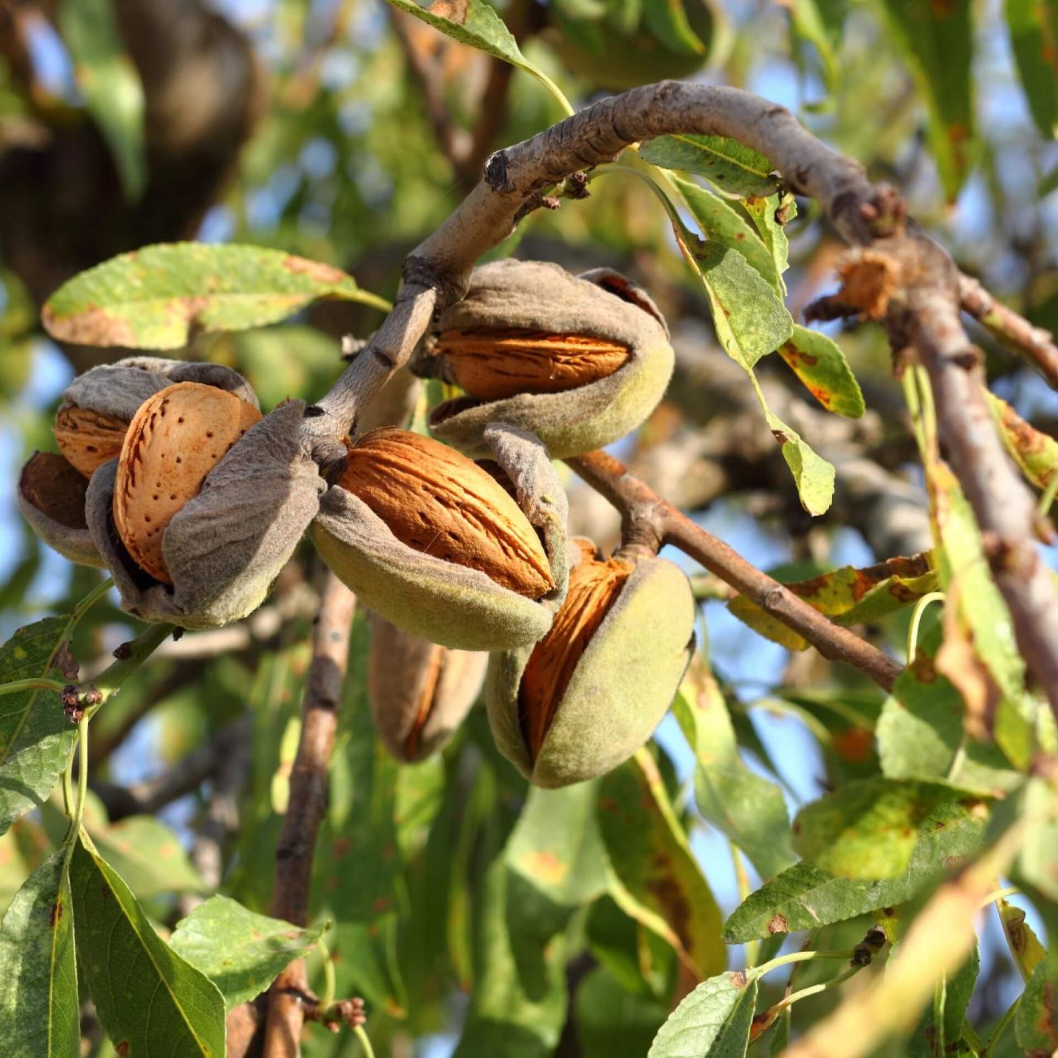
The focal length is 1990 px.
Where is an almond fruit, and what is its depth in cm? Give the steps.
Position in the image: (446, 507)
Edge pixels: (350, 446), (554, 581)
Size in pixels = √((554 - 350)² + (581 - 446)²) = 245 px
True size ≈ 3.3 cm
Depth = focal length × true size / size in pixels = 1990 × 3.3 / 245 = 26.8 cm
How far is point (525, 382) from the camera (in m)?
0.295
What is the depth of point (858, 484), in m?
0.461
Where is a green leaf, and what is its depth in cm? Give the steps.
Position in the image: (189, 293)
Edge pixels: (40, 316), (386, 303)
Size in pixels = √((386 - 40)² + (316 - 303)²) = 346 px
True size ≈ 6.2 cm
Depth = focal length × true size / size in pixels = 1990 × 6.2 / 346 = 35.7 cm
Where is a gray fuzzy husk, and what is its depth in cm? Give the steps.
Position in the image: (446, 582)
Edge pixels: (342, 578), (564, 542)
Size in pixels = √((564 - 342)² + (578 - 542)²) = 225 px
True size ≈ 3.0 cm
Depth = focal length × true size / size in pixels = 1990 × 3.0 / 225 = 26.5 cm
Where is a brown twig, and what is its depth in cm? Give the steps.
Position in the image: (728, 566)
Edge pixels: (569, 462), (893, 680)
Size in pixels = √((893 - 569)² + (680 - 462)²) = 391 px
True size ≈ 6.1 cm
Depth = focal length × true size / size in pixels = 1990 × 6.1 / 391 = 31.0 cm
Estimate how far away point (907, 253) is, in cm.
21.7
